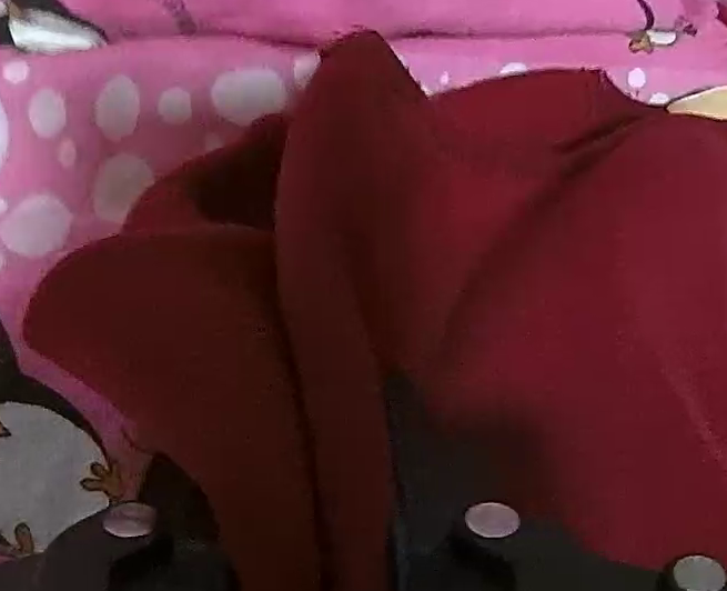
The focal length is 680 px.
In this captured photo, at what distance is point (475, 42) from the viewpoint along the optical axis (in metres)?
0.191

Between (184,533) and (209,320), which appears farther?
(209,320)

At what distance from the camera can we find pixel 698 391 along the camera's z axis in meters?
0.137

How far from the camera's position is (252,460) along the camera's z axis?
97 millimetres

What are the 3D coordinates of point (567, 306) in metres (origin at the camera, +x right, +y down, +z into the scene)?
(0.042, 0.003, 0.137)

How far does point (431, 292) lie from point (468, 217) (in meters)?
0.022

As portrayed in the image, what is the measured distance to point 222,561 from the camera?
8.2 centimetres

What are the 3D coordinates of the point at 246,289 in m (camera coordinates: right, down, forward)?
(-0.020, -0.001, 0.115)

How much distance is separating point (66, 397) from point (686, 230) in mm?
147

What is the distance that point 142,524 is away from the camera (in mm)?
81

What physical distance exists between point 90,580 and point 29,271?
96mm

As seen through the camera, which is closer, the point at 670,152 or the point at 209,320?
the point at 209,320

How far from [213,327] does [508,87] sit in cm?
12.1

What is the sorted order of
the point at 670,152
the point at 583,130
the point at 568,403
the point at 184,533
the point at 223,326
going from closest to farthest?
the point at 184,533
the point at 223,326
the point at 568,403
the point at 670,152
the point at 583,130

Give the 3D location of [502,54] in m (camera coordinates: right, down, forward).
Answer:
(0.042, -0.071, 0.192)

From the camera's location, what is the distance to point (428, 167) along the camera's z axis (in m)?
0.145

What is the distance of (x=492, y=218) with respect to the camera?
0.149 m

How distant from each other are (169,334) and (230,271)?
0.016 metres

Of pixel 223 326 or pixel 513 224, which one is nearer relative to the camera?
pixel 223 326

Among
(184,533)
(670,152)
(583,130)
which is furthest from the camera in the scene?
(583,130)

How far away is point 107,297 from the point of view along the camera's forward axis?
4.43 inches

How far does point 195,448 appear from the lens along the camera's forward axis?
9.7cm

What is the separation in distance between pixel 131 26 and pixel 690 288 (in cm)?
15.7
